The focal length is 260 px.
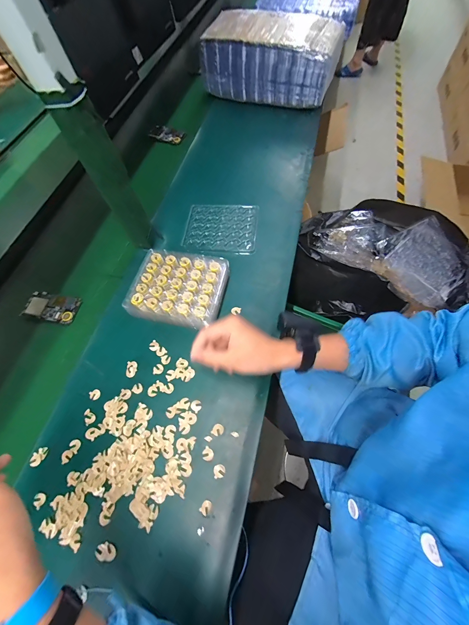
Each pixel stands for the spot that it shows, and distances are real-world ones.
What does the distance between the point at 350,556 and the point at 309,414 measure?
245 mm

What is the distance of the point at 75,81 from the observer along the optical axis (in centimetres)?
32.0

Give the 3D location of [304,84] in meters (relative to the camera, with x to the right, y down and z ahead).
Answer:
(0.205, -0.667, 0.747)

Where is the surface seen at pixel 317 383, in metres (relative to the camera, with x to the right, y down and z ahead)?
(0.177, 0.152, 0.545)

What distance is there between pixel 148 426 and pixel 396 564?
34.7cm

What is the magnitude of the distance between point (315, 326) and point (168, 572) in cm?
39.6

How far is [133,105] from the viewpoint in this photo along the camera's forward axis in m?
1.075

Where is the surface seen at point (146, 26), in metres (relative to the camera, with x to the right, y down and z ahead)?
(-0.284, -0.922, 0.823)

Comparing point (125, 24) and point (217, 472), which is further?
point (125, 24)

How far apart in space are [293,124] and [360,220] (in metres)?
0.362

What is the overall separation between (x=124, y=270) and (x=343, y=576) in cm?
60.6

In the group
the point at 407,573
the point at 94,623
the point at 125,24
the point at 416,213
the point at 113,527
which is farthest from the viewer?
the point at 125,24

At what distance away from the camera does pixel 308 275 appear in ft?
2.011

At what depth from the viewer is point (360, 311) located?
0.607 metres

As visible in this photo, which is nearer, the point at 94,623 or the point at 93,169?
the point at 94,623

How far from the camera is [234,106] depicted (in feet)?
2.724

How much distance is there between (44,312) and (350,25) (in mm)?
1463

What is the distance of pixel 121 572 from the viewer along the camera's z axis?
1.108 ft

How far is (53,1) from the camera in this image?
531mm

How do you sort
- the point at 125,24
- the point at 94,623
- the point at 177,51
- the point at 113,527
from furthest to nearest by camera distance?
the point at 177,51 → the point at 125,24 → the point at 113,527 → the point at 94,623

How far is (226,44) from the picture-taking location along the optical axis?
69.8 cm

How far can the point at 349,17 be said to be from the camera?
96.3 cm
